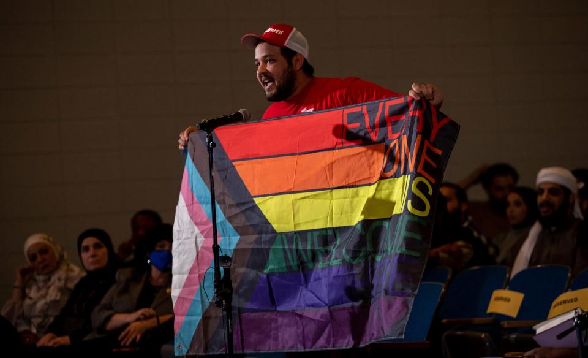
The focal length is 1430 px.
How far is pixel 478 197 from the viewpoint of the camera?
12.9 metres

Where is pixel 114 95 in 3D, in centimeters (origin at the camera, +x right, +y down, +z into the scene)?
(-157, -73, 1258)

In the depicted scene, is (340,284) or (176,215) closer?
(340,284)

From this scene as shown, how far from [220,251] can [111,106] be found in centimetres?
712

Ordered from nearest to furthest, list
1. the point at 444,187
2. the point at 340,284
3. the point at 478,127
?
the point at 340,284 → the point at 444,187 → the point at 478,127

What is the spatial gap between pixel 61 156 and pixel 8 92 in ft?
2.34

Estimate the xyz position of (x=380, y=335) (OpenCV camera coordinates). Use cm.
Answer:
(29, 52, 481)

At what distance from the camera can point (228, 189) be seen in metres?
5.77

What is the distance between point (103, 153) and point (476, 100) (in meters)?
3.43

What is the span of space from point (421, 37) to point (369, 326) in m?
8.45

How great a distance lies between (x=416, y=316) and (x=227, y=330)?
2.47m

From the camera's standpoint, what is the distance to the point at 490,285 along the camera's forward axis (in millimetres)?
8141

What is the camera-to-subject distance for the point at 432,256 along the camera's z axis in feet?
31.1

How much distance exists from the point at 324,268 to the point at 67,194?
295 inches

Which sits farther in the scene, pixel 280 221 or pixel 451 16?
pixel 451 16

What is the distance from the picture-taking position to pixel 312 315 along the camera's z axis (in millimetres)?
5148

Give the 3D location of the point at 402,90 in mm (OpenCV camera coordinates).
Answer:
(975, -798, 12922)

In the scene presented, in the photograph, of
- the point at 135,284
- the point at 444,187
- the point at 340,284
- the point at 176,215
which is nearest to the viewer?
the point at 340,284

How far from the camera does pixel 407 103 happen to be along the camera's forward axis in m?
5.16

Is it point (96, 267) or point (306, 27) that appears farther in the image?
point (306, 27)

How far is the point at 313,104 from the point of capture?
595 cm

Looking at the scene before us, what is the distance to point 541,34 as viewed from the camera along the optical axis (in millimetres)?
13352

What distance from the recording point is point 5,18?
490 inches
